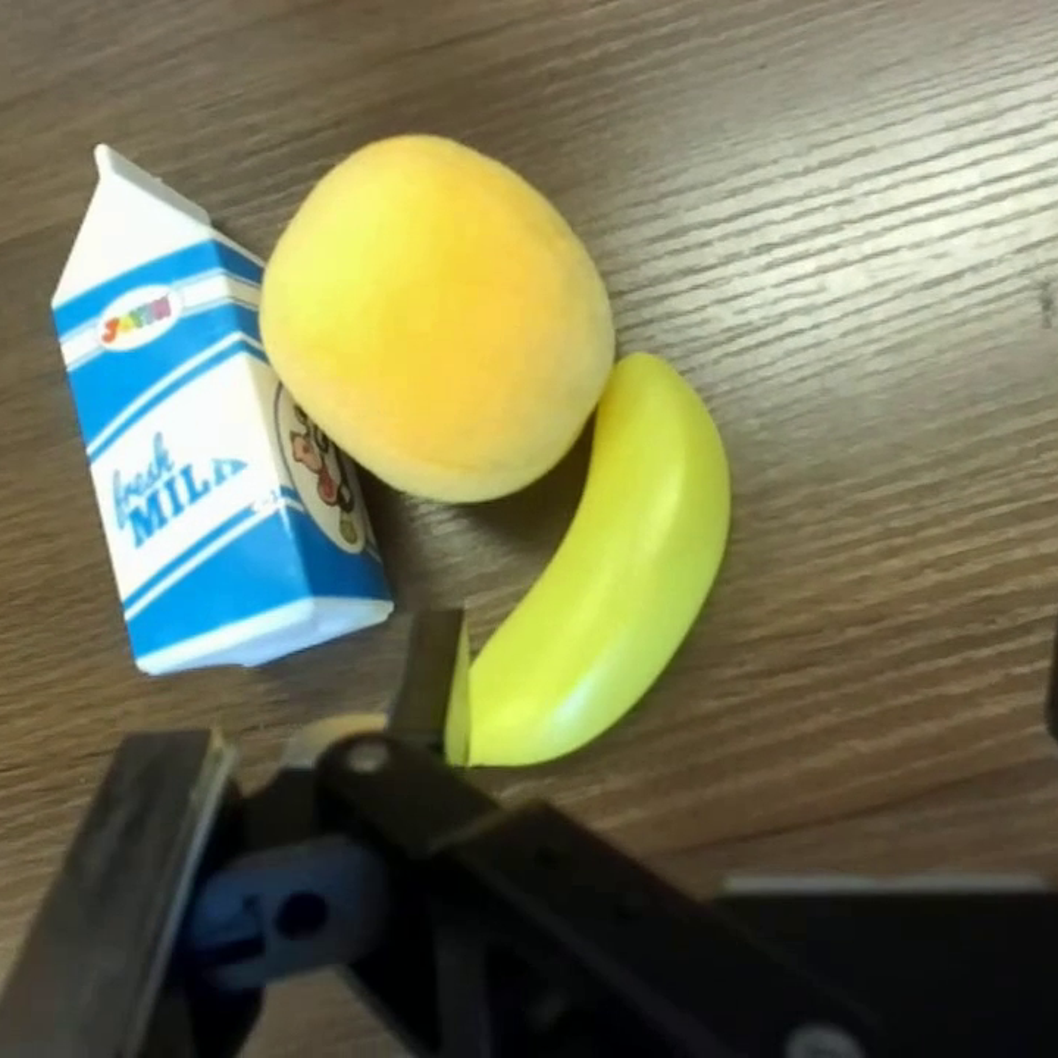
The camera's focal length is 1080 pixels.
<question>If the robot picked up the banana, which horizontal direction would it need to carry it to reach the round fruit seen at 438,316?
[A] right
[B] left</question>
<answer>B</answer>
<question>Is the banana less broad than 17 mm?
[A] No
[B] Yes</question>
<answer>A</answer>
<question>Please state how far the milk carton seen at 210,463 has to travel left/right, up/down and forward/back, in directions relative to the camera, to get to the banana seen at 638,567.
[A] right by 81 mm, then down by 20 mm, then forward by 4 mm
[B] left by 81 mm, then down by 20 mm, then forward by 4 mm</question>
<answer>A</answer>
